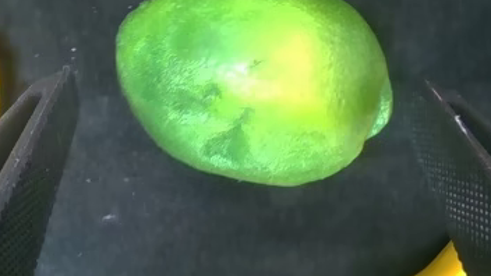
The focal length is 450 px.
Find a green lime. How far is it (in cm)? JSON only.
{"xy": [253, 67], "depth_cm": 11.7}
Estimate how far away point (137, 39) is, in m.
0.130
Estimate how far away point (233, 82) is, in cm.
11.8
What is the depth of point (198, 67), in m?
0.120
